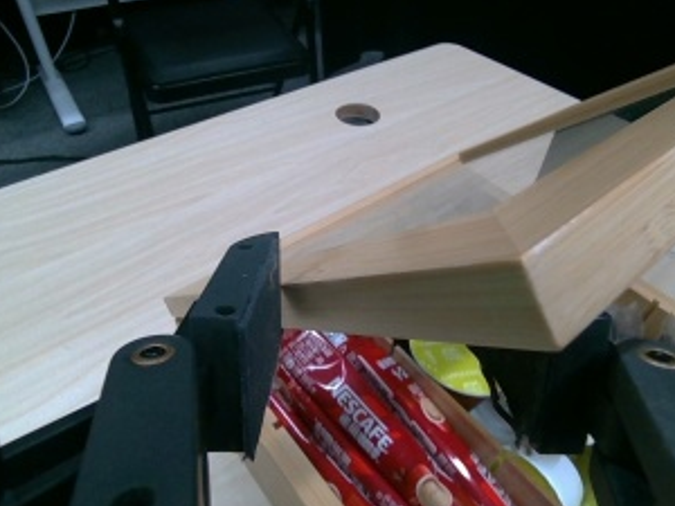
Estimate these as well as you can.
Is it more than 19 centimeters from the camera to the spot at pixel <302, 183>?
Yes.
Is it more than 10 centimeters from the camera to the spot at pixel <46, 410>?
Yes.
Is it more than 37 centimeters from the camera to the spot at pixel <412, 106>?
Yes.
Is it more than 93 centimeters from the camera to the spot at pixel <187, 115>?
Yes.
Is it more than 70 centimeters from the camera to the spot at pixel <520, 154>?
No.
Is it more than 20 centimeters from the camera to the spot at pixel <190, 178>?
Yes.
